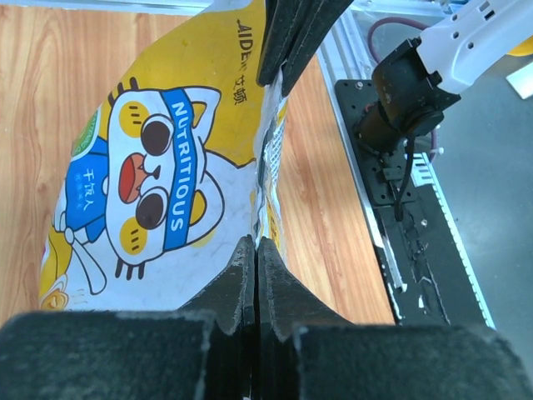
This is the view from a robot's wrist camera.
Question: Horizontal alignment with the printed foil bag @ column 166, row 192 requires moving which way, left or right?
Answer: Left

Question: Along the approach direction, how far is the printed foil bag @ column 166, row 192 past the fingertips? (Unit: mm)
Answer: 58 mm

